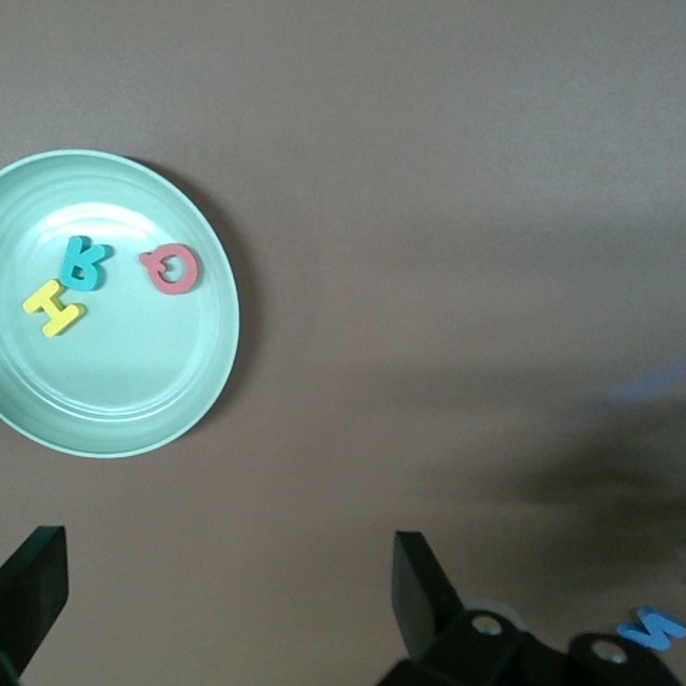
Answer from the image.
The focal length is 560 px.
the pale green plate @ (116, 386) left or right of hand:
left
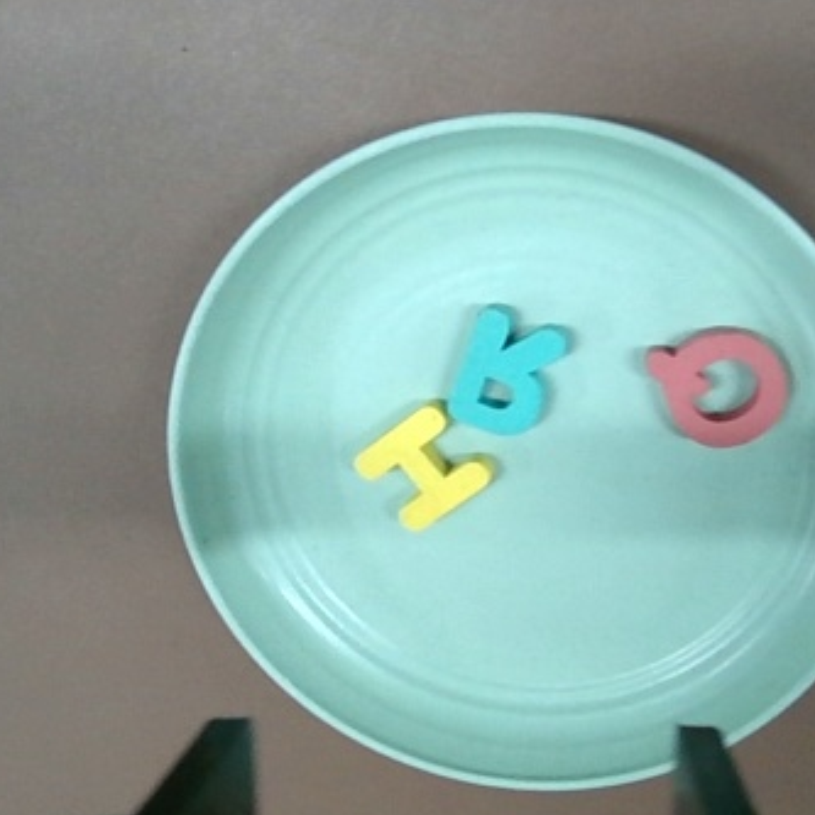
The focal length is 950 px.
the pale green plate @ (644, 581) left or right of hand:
right
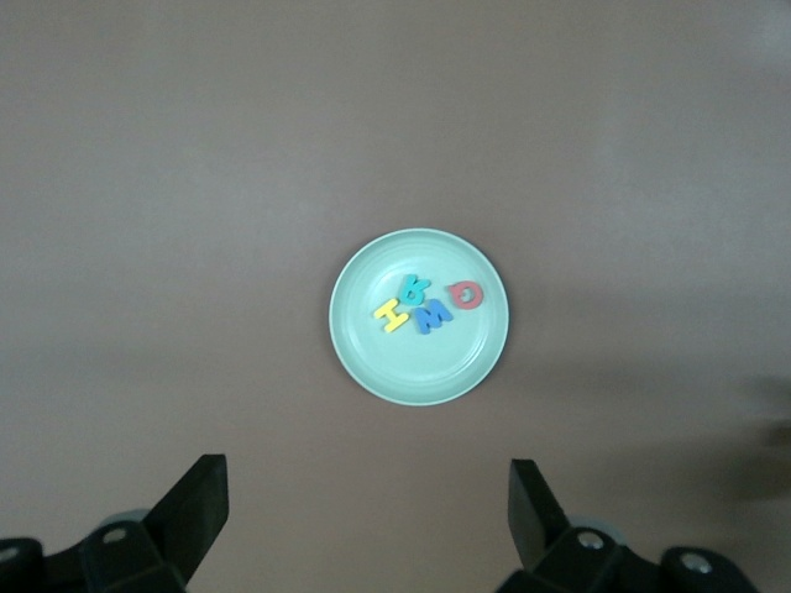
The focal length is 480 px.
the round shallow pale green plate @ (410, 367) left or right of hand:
right
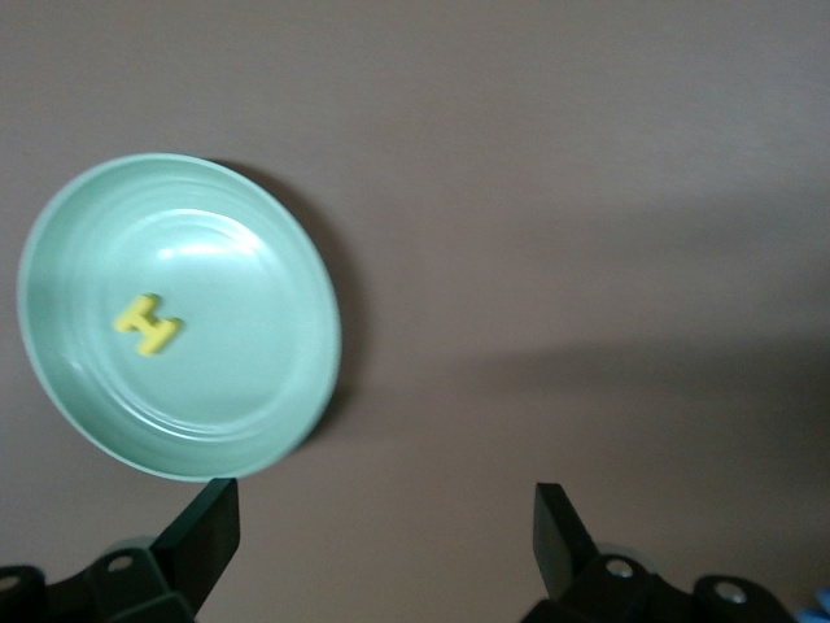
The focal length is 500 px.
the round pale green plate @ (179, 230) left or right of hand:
left
